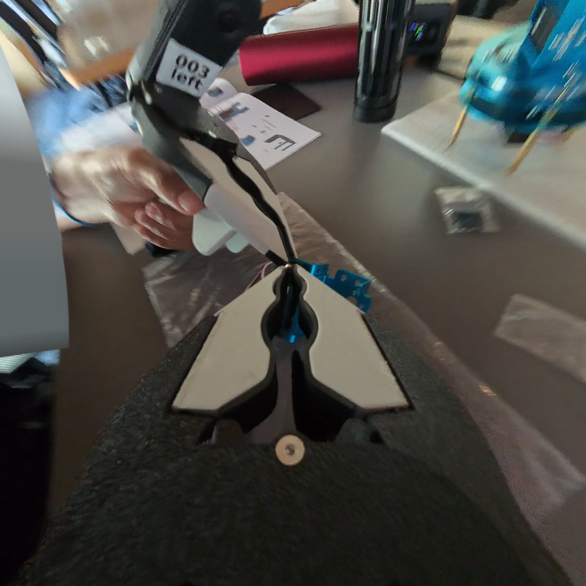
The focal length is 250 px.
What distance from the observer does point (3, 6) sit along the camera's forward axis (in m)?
1.582

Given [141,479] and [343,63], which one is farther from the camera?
[343,63]

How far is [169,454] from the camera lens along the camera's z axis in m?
0.054

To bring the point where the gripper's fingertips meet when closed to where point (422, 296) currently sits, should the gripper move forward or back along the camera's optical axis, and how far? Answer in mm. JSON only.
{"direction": "forward", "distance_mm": 44}

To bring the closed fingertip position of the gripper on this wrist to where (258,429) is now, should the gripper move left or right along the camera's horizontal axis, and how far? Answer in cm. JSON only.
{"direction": "left", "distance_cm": 2.2}

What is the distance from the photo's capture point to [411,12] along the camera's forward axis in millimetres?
257

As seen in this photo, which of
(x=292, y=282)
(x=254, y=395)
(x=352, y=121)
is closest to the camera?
(x=254, y=395)

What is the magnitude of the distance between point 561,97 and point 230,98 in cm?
42.9

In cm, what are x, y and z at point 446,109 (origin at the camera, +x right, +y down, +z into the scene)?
(19.5, -23.2, 31.1)

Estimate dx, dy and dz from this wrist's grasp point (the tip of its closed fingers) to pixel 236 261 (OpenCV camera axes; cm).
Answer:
(-5.5, -1.6, 9.4)

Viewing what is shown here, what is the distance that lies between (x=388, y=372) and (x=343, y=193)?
23.9 centimetres

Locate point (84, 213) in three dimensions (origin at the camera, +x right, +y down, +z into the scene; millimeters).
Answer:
(-208, -80, 245)

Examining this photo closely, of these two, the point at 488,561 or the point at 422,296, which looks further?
the point at 422,296

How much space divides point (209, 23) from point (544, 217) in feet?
0.958

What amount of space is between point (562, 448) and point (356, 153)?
1.035 feet

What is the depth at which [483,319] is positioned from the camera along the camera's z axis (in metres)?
0.179

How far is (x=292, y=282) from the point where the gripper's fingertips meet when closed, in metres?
0.023

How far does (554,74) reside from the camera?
0.622ft

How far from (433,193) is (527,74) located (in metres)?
0.101

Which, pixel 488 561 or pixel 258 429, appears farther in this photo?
pixel 258 429

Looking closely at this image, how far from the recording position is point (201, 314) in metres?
0.221

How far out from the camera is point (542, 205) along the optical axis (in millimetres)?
216

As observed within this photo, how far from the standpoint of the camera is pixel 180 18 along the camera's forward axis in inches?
5.74

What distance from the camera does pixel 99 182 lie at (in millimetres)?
205

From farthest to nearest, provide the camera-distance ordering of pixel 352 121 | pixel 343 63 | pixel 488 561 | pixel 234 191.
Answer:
pixel 343 63
pixel 352 121
pixel 234 191
pixel 488 561

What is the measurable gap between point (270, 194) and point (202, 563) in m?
0.188

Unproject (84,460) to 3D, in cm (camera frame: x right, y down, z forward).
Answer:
(-15.0, 12.0, 17.6)
